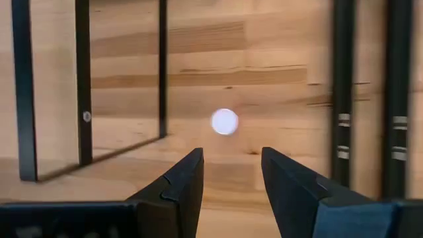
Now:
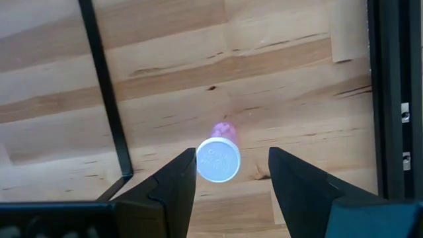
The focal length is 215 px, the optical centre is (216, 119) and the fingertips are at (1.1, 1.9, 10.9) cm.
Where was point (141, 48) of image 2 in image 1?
[189, 56]
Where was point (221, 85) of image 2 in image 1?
[234, 87]
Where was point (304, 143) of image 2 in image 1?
[282, 134]
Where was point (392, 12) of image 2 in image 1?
[343, 59]
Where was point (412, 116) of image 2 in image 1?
[350, 125]
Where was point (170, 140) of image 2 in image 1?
[194, 117]
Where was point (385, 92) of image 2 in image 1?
[336, 107]
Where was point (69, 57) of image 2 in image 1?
[145, 54]
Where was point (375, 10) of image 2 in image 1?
[334, 56]
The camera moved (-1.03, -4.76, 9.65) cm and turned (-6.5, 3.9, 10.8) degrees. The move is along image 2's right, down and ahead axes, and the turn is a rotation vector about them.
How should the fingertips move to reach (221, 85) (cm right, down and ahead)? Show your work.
In image 1: (234, 87)
Lens distortion: small
Without the rotation = (234, 87) rotated by (6.5, -3.9, -10.8) degrees = (211, 60)
Parallax in y = 60 − 85 = -25 px
Pixels from centre = 60 − 119 = -59 px
Depth = (focal length × move down − pixels from centre × move ahead) / parallax = (215 × (-4.76) − (-59) × 9.65) / (-25) = (-1023.4 − (-569.35)) / (-25) = -454.05 / (-25) = 18.2 cm
Right of the camera = (x − centre x) × depth / focal length = (221 − 216) × 18.2 / 215 = 0.4 cm
Down from the camera = (y − centre y) × depth / focal length = (85 − 119) × 18.2 / 215 = -2.9 cm
Offset = (right, down, depth) − fingertips = (0.4, -2.9, 18.2) − (1.1, 1.9, 10.9) = (-0.7, -4.8, 7.3) cm
Between the fingers? no
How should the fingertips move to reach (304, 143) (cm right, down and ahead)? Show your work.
In image 1: (282, 134)
Lens distortion: small
Without the rotation = (282, 134) rotated by (6.5, -3.9, -10.8) degrees = (266, 99)
Parallax in y = 99 − 143 = -44 px
Pixels from centre = 99 − 119 = -20 px
Depth = (focal length × move down − pixels from centre × move ahead) / parallax = (215 × (-4.76) − (-20) × 9.65) / (-44) = (-1023.4 − (-193)) / (-44) = -830.4 / (-44) = 18.9 cm
Right of the camera = (x − centre x) × depth / focal length = (304 − 216) × 18.9 / 215 = 7.7 cm
Down from the camera = (y − centre y) × depth / focal length = (143 − 119) × 18.9 / 215 = 2.1 cm
Offset = (right, down, depth) − fingertips = (7.7, 2.1, 18.9) − (1.1, 1.9, 10.9) = (6.6, 0.2, 8.0) cm
Between the fingers? no
